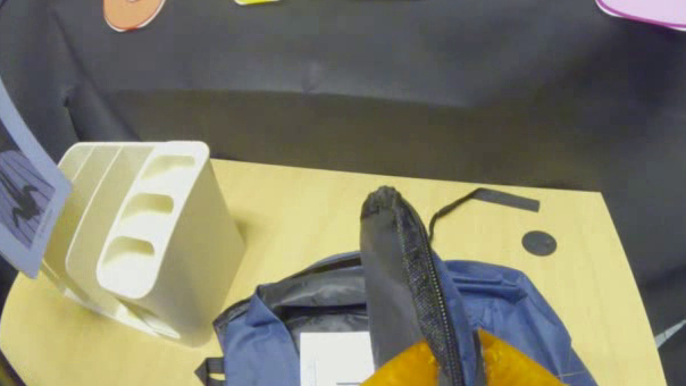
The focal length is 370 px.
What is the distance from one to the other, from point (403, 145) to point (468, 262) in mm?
278

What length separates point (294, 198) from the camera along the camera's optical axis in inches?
27.24

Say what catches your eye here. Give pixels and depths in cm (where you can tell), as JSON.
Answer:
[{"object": "white book", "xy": [334, 369], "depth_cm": 36.7}, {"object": "bookshelf", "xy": [164, 250], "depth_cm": 38.3}, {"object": "held book", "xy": [5, 182]}, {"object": "schoolbag", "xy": [521, 318], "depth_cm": 37.3}]

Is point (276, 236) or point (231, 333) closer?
point (231, 333)

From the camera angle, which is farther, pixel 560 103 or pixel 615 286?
pixel 560 103

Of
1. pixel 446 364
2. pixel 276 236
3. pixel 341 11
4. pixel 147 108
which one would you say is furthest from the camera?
pixel 147 108

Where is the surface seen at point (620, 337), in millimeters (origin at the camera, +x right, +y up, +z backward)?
(339, -215, -346)

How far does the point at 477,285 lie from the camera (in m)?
0.407

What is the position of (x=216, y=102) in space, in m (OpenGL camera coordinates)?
(-0.270, 0.204, -0.723)

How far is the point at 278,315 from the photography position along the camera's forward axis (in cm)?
41.9

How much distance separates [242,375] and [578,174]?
0.626 metres

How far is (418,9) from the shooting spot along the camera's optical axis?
47.3cm

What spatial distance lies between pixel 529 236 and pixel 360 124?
352 mm

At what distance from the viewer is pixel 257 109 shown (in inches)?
27.40

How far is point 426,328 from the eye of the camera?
0.404 ft

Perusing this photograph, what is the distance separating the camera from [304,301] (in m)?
0.417

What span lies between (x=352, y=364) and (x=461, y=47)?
0.486 metres

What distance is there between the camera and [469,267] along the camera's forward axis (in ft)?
1.428
